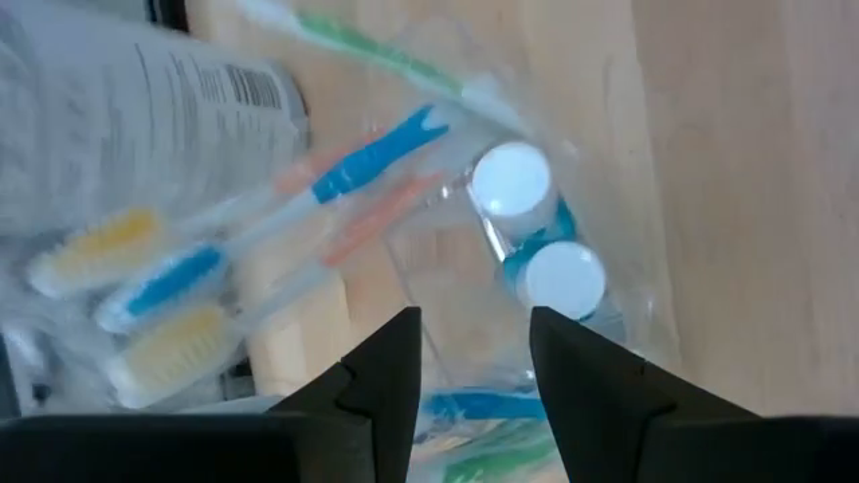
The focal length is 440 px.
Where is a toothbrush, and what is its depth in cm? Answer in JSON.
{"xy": [189, 274], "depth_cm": 11.1}
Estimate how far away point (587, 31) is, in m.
0.194
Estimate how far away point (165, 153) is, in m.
0.206
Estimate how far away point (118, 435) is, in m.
0.036
